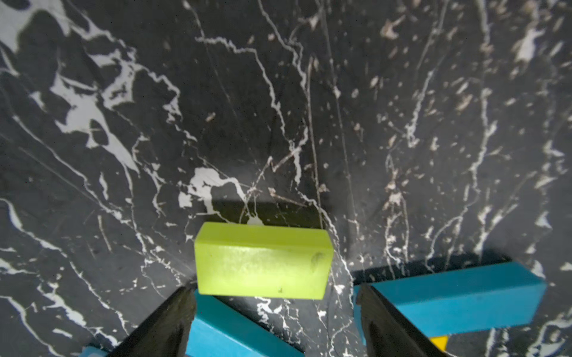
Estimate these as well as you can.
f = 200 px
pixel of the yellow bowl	not in the image
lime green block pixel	[262, 262]
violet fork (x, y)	violet fork not found
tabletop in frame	yes
